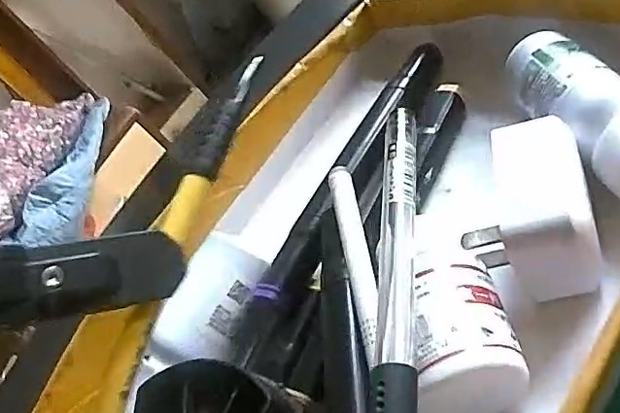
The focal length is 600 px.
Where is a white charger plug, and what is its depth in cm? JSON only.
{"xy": [544, 211], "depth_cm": 15.5}
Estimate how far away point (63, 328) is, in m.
0.306
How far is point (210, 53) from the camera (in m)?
1.904
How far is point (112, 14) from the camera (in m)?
1.528
